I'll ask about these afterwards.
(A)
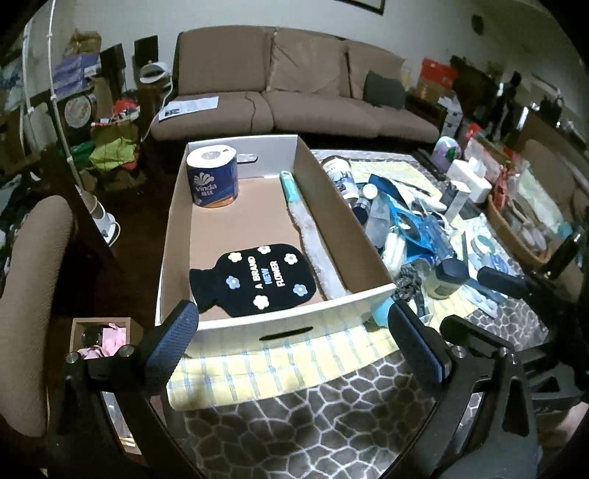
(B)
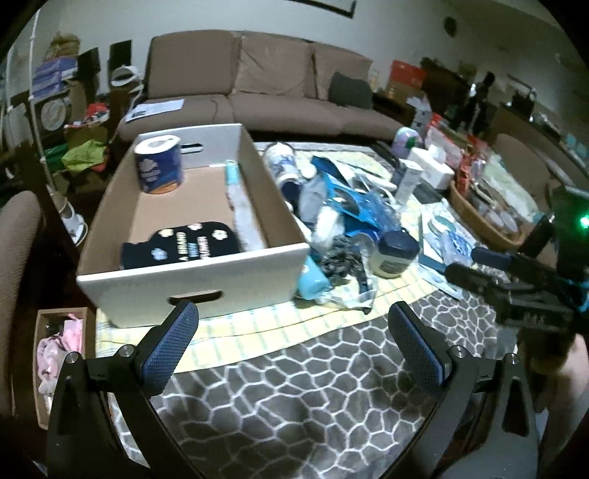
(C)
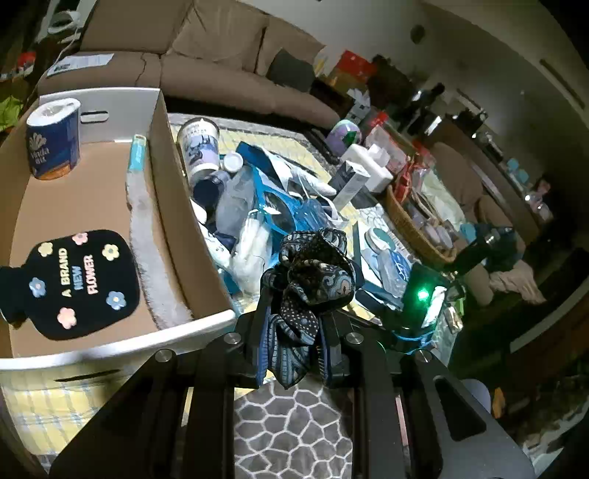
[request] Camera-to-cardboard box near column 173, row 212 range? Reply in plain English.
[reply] From the lens, the cardboard box near column 173, row 212 is about 21.9 centimetres away.
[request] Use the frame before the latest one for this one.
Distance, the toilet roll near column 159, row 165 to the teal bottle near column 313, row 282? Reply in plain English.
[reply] A straight line from the toilet roll near column 159, row 165 to the teal bottle near column 313, row 282 would be 36.5 centimetres long.
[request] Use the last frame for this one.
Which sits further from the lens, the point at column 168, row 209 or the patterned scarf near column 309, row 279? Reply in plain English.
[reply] In terms of distance to the camera, between the patterned scarf near column 309, row 279 and the point at column 168, row 209 the larger belongs to the point at column 168, row 209.
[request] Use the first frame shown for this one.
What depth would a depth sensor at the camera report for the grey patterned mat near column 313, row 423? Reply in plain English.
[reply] The grey patterned mat near column 313, row 423 is at a depth of 21.2 centimetres.
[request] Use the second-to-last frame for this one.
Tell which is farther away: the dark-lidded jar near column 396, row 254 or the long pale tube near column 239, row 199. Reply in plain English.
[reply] Between the dark-lidded jar near column 396, row 254 and the long pale tube near column 239, row 199, the object deeper in the scene is the long pale tube.
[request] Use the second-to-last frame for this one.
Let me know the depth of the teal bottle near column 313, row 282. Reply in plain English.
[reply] The teal bottle near column 313, row 282 has a depth from the camera of 27.4 centimetres.
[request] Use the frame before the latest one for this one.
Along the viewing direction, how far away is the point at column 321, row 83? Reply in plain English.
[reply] From the lens, the point at column 321, row 83 is about 144.2 centimetres away.
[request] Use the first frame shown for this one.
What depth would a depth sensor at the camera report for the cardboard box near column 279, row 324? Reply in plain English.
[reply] The distance from the camera to the cardboard box near column 279, row 324 is 21.4 centimetres.
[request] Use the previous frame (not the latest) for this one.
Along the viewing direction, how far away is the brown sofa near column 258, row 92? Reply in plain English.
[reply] The estimated depth of the brown sofa near column 258, row 92 from the camera is 131.0 centimetres.
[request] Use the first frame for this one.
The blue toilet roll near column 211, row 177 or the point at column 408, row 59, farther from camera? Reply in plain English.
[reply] Checking the blue toilet roll near column 211, row 177 against the point at column 408, row 59, the farther from the camera turns out to be the point at column 408, row 59.
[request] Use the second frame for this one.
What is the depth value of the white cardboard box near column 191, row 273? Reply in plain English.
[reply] The camera is separated from the white cardboard box near column 191, row 273 by 19.7 centimetres.
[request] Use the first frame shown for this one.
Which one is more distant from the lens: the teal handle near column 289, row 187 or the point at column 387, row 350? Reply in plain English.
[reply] Comparing the teal handle near column 289, row 187 with the point at column 387, row 350, the object at greater depth is the teal handle near column 289, row 187.
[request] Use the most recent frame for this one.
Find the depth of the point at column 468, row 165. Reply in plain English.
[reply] The z-distance from the camera to the point at column 468, row 165 is 141.4 centimetres.
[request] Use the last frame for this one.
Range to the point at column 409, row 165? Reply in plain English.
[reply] Judging by eye, the point at column 409, row 165 is 64.9 centimetres from the camera.
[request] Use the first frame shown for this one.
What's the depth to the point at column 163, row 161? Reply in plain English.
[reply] Relative to the camera, the point at column 163, row 161 sits at a depth of 104.6 centimetres.
